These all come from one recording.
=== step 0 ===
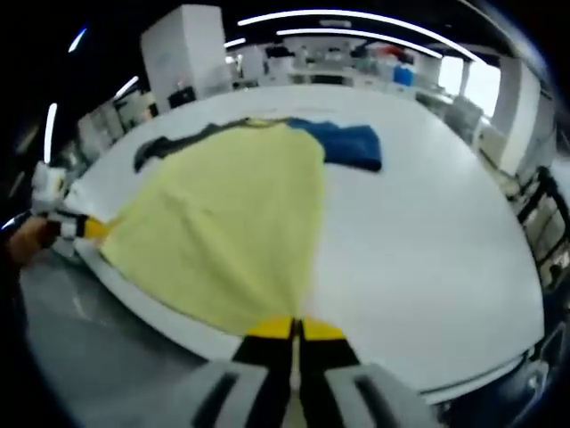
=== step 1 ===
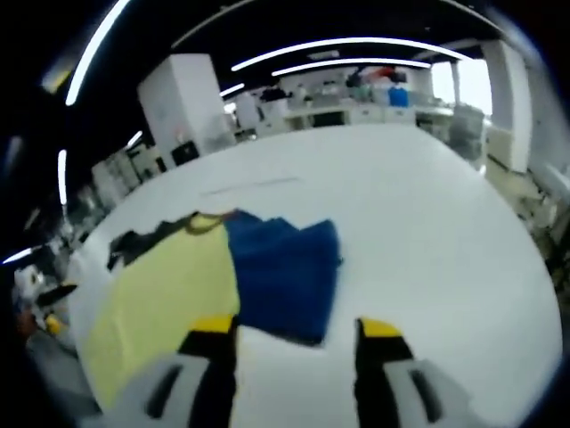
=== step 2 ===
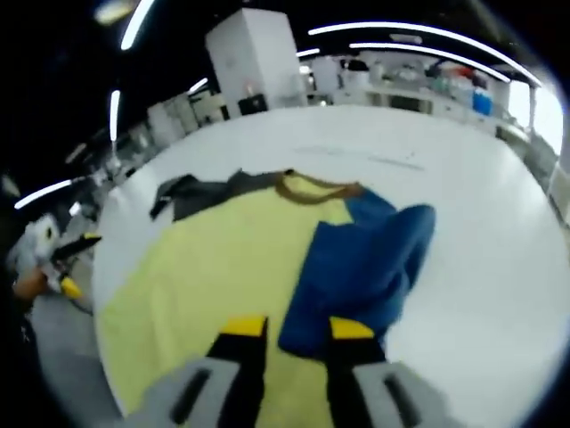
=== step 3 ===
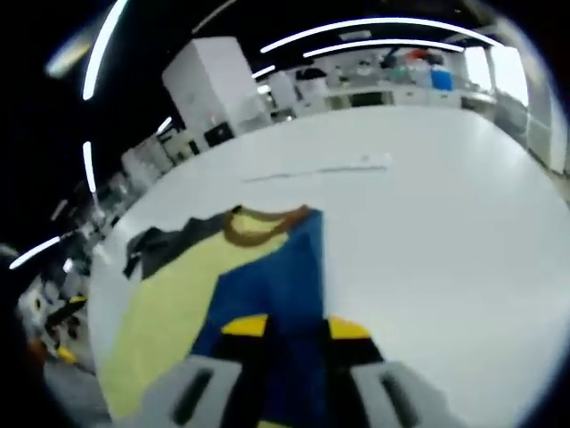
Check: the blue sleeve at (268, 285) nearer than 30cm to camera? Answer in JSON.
{"result": true}
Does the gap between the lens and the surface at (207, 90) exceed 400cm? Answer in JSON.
{"result": false}
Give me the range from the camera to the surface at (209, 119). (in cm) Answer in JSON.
{"result_cm": 220.0}
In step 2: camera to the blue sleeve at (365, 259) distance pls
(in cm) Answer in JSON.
{"result_cm": 14.9}
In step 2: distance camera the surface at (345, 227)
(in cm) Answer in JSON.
{"result_cm": 18.7}
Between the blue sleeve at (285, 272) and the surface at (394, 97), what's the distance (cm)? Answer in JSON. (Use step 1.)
{"result_cm": 266.8}
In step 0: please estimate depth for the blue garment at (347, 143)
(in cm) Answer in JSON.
{"result_cm": 26.6}
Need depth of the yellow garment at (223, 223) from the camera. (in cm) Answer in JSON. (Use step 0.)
{"result_cm": 19.7}
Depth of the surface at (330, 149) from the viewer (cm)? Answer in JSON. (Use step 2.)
{"result_cm": 37.1}
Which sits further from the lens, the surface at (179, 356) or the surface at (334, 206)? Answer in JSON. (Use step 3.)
{"result": "surface at (334, 206)"}
